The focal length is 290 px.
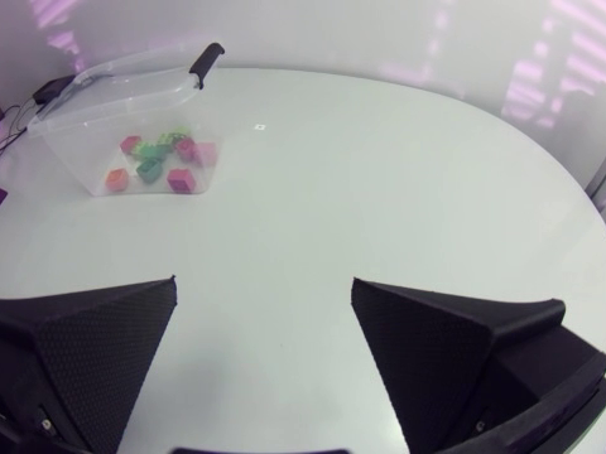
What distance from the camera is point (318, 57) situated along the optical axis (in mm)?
610

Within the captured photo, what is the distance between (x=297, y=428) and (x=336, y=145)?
401 millimetres

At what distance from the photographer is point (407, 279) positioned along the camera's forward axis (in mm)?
316

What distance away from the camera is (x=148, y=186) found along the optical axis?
15.05 inches

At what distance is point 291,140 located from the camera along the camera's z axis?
465 millimetres

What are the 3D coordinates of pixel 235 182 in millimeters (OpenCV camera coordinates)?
(-98, -66, 409)

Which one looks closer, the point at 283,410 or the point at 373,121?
the point at 283,410

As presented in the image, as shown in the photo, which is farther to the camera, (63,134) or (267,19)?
(267,19)

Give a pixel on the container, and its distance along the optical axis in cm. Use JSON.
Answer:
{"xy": [134, 131], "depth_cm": 28.8}

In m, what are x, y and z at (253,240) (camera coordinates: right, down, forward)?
(-0.061, 0.017, 0.350)

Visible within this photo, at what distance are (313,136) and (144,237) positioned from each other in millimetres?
313

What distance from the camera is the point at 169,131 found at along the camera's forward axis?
0.294 m

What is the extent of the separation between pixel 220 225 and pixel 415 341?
1.078 ft

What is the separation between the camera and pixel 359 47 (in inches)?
22.23

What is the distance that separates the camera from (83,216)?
0.374 meters

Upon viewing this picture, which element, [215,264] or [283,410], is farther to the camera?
[215,264]

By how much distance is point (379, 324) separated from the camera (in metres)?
0.086

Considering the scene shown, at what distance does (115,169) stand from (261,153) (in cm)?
23.2
